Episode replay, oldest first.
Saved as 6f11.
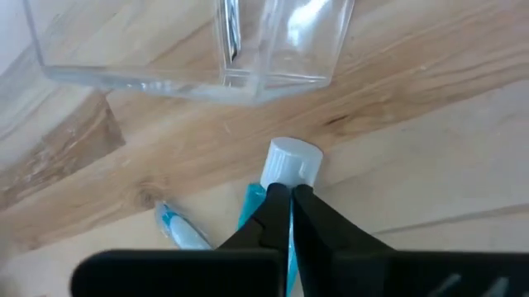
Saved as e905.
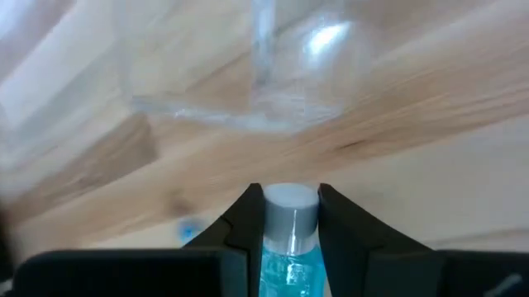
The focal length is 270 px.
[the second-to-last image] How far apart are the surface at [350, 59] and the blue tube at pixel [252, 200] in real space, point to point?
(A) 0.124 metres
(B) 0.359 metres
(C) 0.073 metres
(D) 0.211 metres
(C) 0.073 metres
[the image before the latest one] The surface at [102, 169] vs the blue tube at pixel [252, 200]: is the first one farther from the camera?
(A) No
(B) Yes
(B) Yes
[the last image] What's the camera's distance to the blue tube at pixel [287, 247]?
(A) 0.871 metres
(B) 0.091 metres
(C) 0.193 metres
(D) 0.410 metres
(B) 0.091 metres
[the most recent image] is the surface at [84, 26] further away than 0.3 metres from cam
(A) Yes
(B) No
(B) No
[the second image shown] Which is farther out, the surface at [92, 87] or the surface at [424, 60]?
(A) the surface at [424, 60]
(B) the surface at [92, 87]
(B) the surface at [92, 87]
